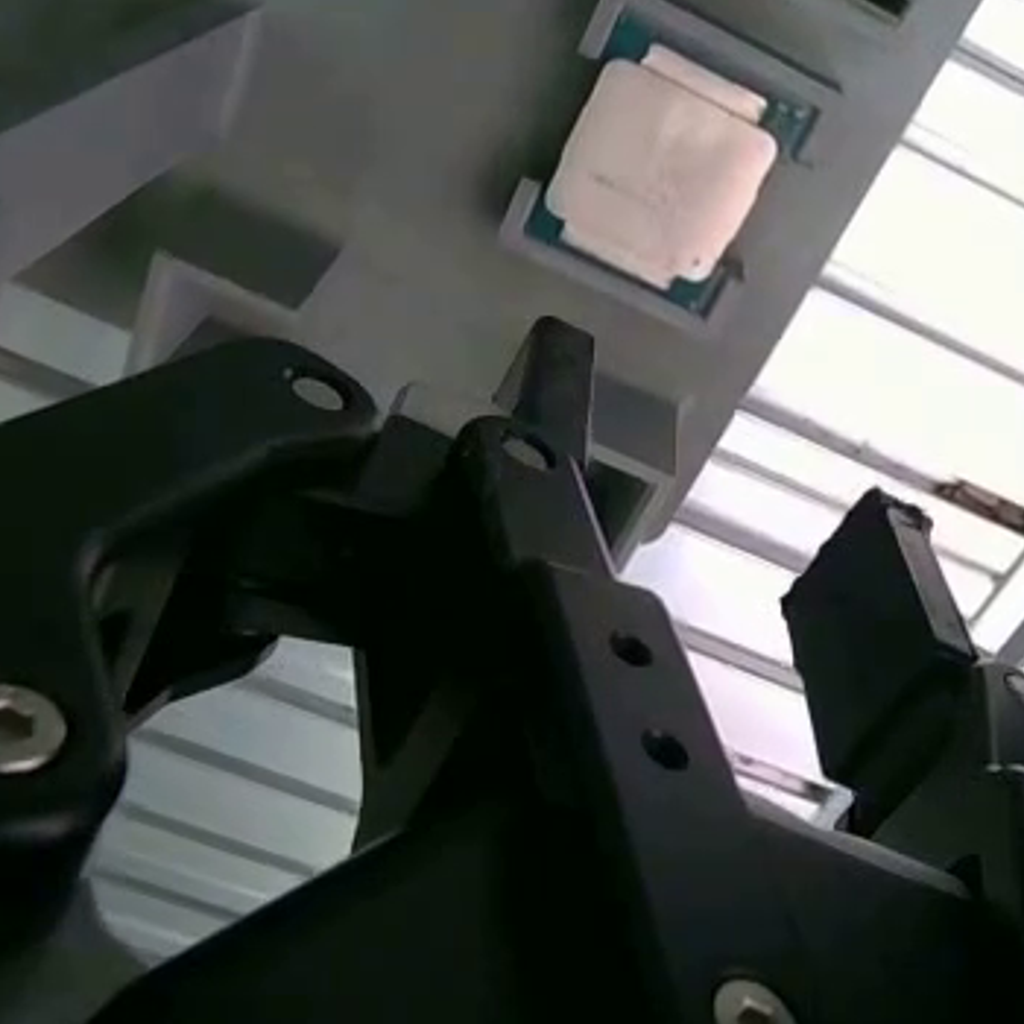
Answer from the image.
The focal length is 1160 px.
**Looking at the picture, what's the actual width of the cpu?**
I'd say 43mm.

